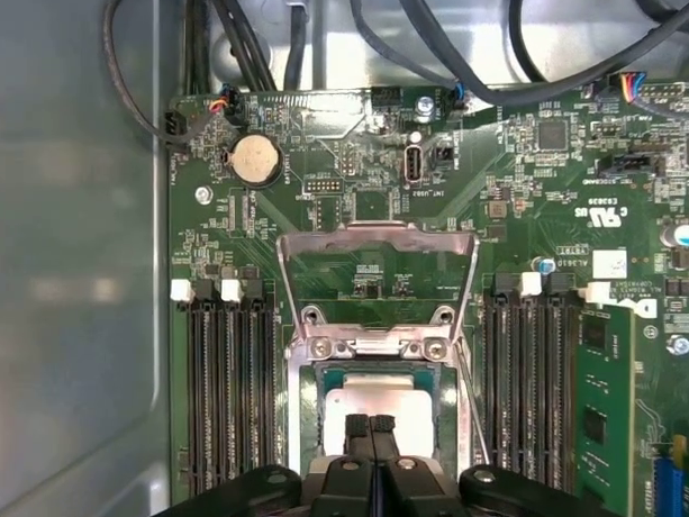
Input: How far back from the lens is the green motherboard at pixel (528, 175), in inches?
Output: Approx. 7 inches
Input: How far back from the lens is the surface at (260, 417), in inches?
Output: Approx. 7 inches
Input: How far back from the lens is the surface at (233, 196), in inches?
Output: Approx. 8 inches
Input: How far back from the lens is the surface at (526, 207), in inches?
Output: Approx. 7 inches
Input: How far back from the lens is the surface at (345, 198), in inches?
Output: Approx. 7 inches
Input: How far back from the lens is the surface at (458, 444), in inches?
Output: Approx. 7 inches
